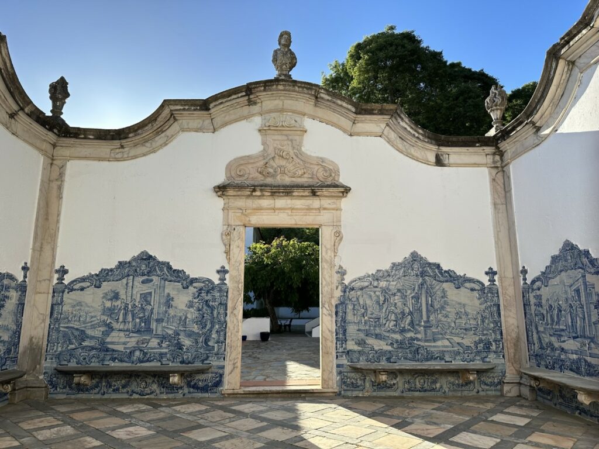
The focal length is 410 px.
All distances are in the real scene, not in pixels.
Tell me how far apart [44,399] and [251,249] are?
10334mm

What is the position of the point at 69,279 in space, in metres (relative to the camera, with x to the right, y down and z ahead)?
(-2.92, 0.70, 5.27)

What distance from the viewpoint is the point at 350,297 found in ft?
17.4

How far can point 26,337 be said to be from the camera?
4.99 m

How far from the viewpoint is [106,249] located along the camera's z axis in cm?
534

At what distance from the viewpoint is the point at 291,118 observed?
580 centimetres

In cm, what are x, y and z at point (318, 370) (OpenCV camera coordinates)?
(32, 248, 702)

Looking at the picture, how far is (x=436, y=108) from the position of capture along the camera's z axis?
13.6 metres

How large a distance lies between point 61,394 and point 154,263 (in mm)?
1883

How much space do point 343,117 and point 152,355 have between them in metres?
3.99

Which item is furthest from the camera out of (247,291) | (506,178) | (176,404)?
(247,291)

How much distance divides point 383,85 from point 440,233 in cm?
1016

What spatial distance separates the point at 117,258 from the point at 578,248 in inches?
210

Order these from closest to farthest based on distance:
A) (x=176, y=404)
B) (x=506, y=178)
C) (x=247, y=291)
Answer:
1. (x=176, y=404)
2. (x=506, y=178)
3. (x=247, y=291)

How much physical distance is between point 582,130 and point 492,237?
1.74 metres

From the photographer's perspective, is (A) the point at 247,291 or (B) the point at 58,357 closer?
(B) the point at 58,357

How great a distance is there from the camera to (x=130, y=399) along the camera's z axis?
16.4 ft

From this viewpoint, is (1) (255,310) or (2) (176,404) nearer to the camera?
(2) (176,404)

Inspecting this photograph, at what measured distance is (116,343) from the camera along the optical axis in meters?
5.13

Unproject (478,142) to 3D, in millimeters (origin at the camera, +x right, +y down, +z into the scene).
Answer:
(2491, -1146, 5777)

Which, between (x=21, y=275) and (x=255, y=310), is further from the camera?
(x=255, y=310)

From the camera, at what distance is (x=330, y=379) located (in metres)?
5.12

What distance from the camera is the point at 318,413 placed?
173 inches
